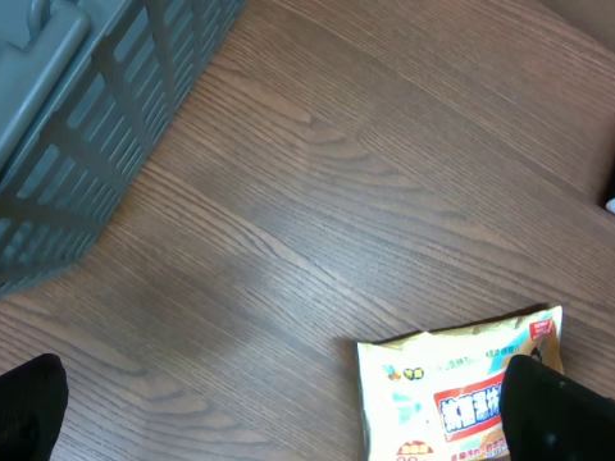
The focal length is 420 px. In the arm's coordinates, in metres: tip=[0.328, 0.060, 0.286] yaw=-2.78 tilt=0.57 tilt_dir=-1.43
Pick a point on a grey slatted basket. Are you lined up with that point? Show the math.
Grey slatted basket: at (28, 159)
Spot straight below the gripper: (229, 300)
Offset right in the image ≈ -0.084 m
Offset up in the image ≈ 0.066 m
Image right, in the arm's axes = (cos(yaw), sin(yaw)) = (cos(-2.78), sin(-2.78)) = (-0.935, -0.354)
Image up, in the arm's axes = (-sin(yaw), cos(yaw)) = (0.354, -0.935)
Move = offset right × image right + offset up × image up = -0.084 × (-0.935, -0.354) + 0.066 × (0.354, -0.935) = (0.102, -0.032) m
Target = tip + move = (0.328, 0.060) + (0.102, -0.032) = (0.430, 0.028) m
Distance to move = √(0.102² + (-0.032)²) = 0.107 m
Lined up (within 0.02 m)? 0.107 ≥ 0.02, so no
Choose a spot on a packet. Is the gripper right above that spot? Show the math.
Packet: at (431, 372)
Spot straight below the gripper: (229, 300)
Offset right in the image ≈ 0.192 m
Offset up in the image ≈ -0.066 m
Image right, in the arm's axes = (cos(yaw), sin(yaw)) = (cos(-2.78), sin(-2.78)) = (-0.935, -0.354)
Image up, in the arm's axes = (-sin(yaw), cos(yaw)) = (0.354, -0.935)
Move = offset right × image right + offset up × image up = 0.192 × (-0.935, -0.354) + (-0.066) × (0.354, -0.935) = (-0.203, -0.006) m
Target = tip + move = (0.328, 0.060) + (-0.203, -0.006) = (0.125, 0.054) m
Distance to move = √((-0.203)² + (-0.006)²) = 0.203 m
Lined up (within 0.02 m)? 0.203 ≥ 0.02, so no
